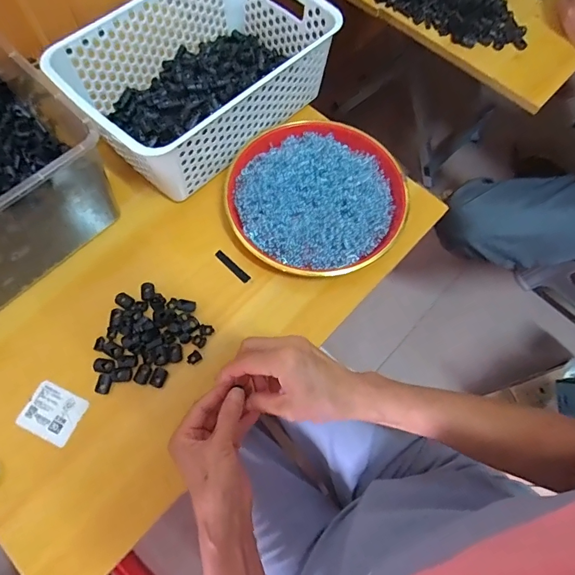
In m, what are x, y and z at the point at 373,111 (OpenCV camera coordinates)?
(0.250, -0.514, 1.200)

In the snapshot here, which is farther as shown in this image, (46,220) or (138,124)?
(138,124)

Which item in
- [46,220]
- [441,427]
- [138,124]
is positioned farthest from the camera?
[138,124]

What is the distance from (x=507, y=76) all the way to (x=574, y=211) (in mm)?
245

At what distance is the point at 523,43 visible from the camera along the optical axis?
2.077 feet

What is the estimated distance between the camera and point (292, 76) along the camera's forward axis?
0.497m

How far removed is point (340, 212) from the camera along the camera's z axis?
49.9 cm

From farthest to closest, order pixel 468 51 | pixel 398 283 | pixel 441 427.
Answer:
pixel 398 283
pixel 468 51
pixel 441 427

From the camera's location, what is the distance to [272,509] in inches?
17.65

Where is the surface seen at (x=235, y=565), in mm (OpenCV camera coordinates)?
(-41, 220, 325)

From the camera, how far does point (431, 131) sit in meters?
1.049

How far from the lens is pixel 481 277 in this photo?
3.369ft

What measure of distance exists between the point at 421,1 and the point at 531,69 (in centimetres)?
20.4

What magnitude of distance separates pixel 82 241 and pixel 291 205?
0.827 ft

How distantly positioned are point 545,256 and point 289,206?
0.483 m

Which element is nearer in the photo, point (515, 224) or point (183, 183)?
point (183, 183)

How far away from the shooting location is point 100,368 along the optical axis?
1.430ft

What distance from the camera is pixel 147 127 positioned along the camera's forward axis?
531 mm

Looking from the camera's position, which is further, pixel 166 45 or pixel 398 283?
pixel 398 283

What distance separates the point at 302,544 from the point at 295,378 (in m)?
0.228

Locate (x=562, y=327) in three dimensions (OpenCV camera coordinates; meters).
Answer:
(0.671, 0.097, 1.003)

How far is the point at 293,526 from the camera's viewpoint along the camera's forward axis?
1.488 feet

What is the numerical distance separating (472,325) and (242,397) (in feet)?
2.636
